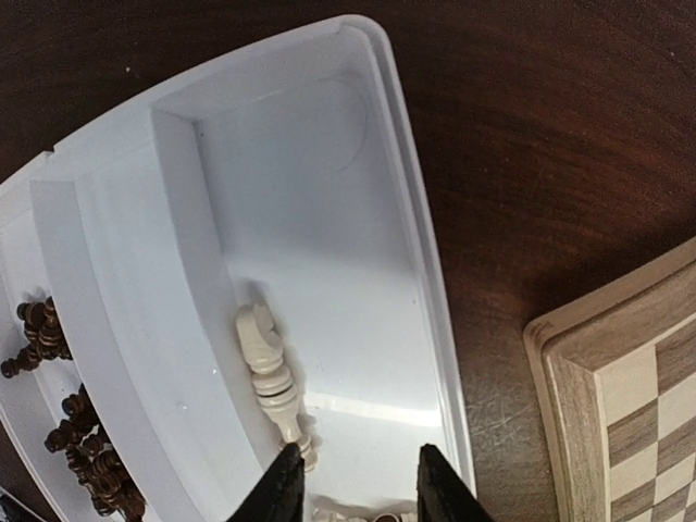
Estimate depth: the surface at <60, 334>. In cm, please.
15.9
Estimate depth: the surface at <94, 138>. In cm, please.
11.2
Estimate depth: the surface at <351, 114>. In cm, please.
13.5
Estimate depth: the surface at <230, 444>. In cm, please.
16.9
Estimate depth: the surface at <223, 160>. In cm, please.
14.2
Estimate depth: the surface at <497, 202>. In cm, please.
14.1
